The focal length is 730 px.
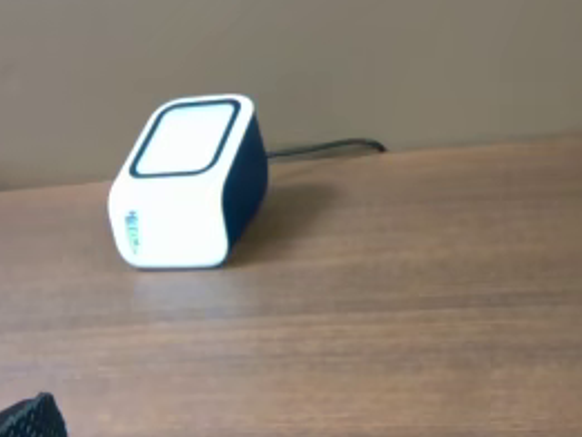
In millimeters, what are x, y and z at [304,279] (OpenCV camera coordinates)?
(11, 40, 491)

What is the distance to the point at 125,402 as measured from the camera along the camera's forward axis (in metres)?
0.43

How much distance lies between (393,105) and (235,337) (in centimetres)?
26.6

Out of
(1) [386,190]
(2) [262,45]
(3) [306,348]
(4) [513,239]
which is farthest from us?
(2) [262,45]

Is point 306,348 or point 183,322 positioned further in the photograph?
point 183,322

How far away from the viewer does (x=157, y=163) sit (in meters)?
0.54

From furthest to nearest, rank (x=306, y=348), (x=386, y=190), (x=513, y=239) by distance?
(x=386, y=190)
(x=513, y=239)
(x=306, y=348)

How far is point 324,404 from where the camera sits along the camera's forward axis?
0.38 meters

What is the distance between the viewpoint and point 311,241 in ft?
1.75

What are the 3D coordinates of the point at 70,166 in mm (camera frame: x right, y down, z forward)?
(-208, -52, 739)

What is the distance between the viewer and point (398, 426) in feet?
1.16

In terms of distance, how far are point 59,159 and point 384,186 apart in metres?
0.34

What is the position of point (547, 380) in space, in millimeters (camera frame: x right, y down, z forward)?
(129, 82, 353)

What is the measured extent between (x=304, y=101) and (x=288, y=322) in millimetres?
251

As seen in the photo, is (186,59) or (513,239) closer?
(513,239)

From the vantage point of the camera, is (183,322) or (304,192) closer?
(183,322)

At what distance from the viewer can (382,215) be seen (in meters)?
0.54

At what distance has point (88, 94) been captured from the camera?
2.271 ft

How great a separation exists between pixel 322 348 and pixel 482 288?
0.10m

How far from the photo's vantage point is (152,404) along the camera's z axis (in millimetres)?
418

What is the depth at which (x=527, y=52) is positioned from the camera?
22.14 inches

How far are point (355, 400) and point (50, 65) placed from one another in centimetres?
45.7

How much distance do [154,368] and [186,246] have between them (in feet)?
0.35
